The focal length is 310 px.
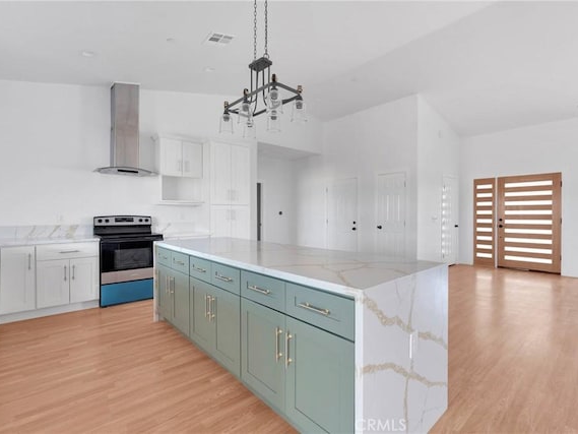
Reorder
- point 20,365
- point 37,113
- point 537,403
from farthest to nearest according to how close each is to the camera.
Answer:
point 37,113
point 20,365
point 537,403

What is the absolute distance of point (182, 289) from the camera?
283 cm

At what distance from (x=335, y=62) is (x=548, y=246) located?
5730 millimetres

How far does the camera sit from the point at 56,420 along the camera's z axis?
6.10 feet

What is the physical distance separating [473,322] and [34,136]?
5834mm

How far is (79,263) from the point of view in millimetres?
3916

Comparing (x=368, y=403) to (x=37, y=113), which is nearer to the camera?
(x=368, y=403)

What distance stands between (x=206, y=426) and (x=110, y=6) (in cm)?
338

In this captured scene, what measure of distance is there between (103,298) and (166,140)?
7.82 feet

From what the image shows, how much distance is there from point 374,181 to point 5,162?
19.2 ft

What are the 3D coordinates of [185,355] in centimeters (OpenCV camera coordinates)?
(-87, 116, 265)

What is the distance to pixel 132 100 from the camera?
4567mm

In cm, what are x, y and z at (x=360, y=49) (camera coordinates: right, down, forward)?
(90, -212, 394)

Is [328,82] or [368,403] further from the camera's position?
[328,82]

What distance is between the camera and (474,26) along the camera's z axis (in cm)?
354

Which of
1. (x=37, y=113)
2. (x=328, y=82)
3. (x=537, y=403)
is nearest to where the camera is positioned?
(x=537, y=403)

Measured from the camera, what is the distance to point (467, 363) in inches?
96.2

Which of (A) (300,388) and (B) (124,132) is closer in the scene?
(A) (300,388)

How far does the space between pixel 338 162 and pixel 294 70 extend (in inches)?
118

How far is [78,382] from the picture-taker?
2269 millimetres

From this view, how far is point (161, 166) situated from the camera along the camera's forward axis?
15.7 feet

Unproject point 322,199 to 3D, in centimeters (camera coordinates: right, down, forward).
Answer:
(82, -42, 759)

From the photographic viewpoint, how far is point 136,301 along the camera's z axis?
4272 mm
